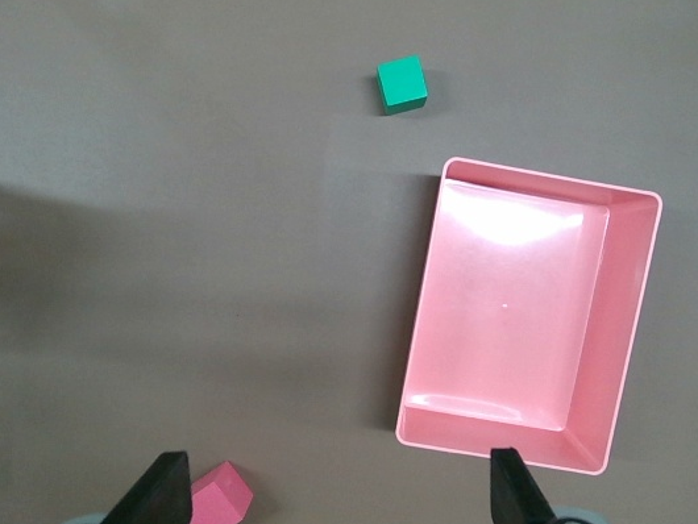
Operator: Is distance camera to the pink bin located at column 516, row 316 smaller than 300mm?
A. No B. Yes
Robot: A.
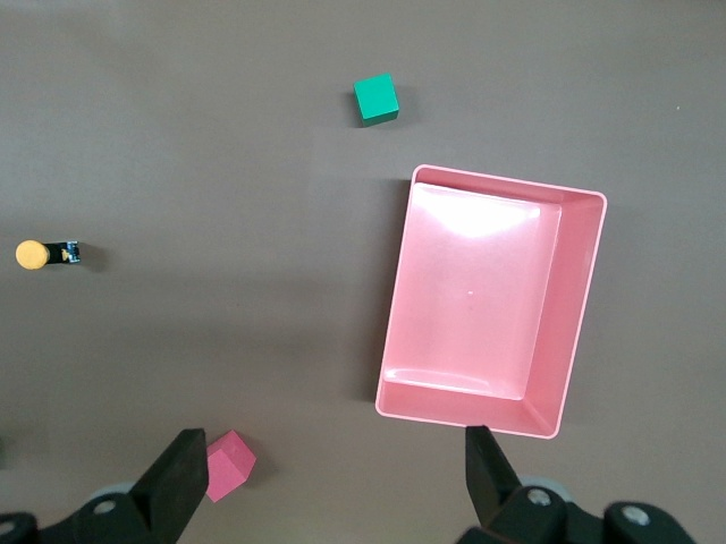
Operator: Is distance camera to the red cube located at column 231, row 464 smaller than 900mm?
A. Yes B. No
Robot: A.
